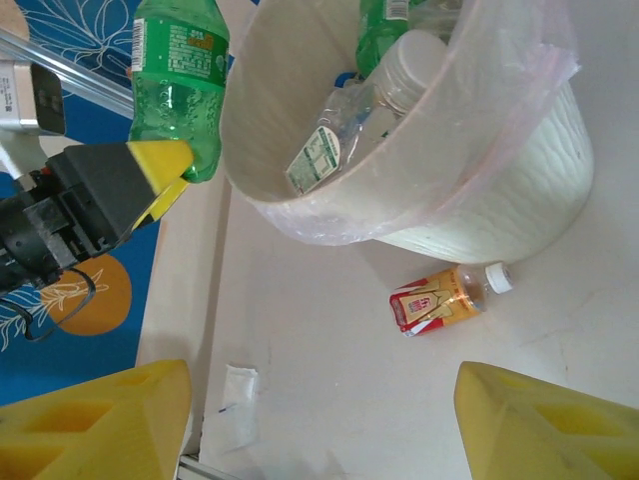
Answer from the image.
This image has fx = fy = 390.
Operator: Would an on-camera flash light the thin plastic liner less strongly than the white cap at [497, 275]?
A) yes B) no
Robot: B
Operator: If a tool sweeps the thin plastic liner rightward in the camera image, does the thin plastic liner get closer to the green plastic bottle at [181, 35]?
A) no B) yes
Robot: A
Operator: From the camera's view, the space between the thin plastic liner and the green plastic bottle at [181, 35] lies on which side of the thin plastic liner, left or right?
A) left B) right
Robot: A
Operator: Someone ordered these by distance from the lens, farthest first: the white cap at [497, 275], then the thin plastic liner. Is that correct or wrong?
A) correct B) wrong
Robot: A
